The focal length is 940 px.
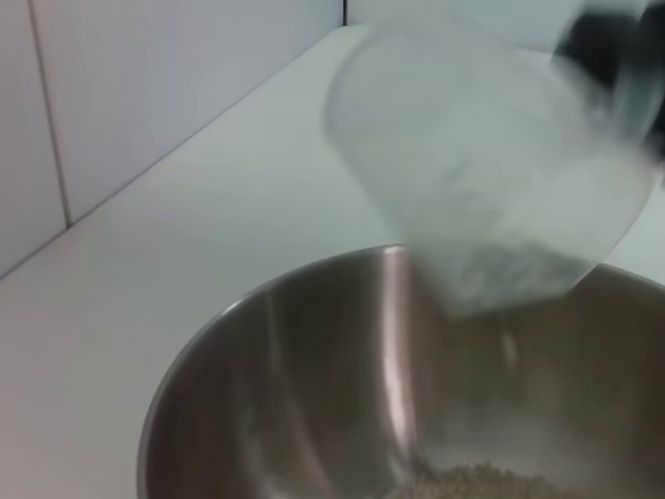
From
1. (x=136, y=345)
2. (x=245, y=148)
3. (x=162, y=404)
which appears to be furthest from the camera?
(x=245, y=148)

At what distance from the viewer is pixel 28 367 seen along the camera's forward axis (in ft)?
1.490

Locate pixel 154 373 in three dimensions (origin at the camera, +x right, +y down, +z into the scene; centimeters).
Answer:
(-8.5, 5.9, 45.0)

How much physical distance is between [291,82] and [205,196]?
18.5 centimetres

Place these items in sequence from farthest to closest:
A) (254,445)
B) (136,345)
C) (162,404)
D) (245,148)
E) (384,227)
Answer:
(245,148), (384,227), (136,345), (254,445), (162,404)

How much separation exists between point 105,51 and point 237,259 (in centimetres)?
14.2

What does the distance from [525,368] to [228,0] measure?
37.6 centimetres

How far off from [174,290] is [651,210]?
11.56 inches

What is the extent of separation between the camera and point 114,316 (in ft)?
1.597

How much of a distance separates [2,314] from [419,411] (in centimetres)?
22.8

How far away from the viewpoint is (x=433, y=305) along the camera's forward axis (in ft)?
1.290

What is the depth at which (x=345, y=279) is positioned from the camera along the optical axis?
381 mm

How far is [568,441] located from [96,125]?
1.065 ft

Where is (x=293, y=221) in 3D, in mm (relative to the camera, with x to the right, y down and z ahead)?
(-24, -17, 565)

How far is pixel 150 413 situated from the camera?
0.958 ft

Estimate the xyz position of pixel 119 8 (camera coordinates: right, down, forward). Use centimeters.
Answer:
(-12.3, -13.9, 54.4)

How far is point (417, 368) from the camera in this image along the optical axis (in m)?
0.395

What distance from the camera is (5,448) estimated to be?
410 mm

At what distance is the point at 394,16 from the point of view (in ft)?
2.731

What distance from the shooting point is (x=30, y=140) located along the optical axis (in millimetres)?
504

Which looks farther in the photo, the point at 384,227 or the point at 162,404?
the point at 384,227

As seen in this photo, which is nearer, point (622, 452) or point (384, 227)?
point (622, 452)

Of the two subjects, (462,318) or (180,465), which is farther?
(462,318)
